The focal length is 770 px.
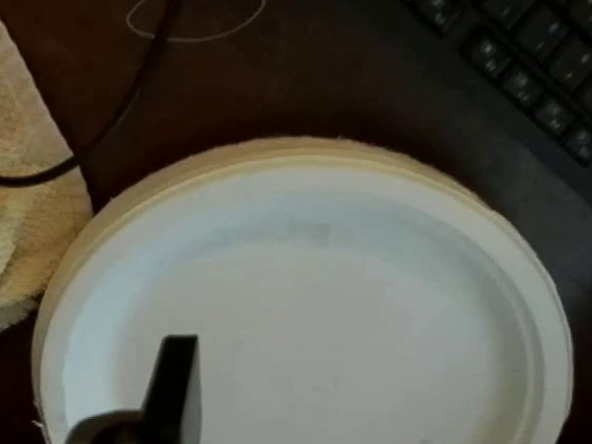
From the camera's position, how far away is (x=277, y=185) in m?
0.321

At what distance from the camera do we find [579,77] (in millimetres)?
311

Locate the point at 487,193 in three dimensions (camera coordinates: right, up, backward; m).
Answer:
(0.088, 0.013, -0.359)

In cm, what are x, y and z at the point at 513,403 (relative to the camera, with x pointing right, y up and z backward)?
(10.7, -9.0, -37.8)

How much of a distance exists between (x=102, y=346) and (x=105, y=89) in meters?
0.120

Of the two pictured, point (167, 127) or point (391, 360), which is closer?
point (167, 127)

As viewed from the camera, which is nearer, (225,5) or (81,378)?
(225,5)

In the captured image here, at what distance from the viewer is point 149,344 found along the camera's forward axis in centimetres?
36.8

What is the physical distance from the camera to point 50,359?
0.349m

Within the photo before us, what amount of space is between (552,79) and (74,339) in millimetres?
234

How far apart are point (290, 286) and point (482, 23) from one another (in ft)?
0.464

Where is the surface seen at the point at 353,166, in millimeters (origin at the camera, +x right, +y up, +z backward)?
(23, 22, -316)

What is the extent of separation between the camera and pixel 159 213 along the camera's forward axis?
32.2 cm

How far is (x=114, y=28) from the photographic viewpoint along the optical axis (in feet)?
1.053

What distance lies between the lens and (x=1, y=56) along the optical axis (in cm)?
31.8

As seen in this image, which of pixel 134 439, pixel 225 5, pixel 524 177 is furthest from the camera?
pixel 524 177

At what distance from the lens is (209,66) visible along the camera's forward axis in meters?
0.330

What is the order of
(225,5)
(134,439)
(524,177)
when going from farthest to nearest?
(524,177)
(225,5)
(134,439)

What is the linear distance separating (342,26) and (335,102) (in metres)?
0.032

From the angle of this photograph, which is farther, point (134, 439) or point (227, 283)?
point (227, 283)

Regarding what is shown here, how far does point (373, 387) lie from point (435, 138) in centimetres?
12.7

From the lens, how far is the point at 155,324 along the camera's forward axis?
1.190 ft

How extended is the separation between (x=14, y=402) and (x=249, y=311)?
14.2 cm
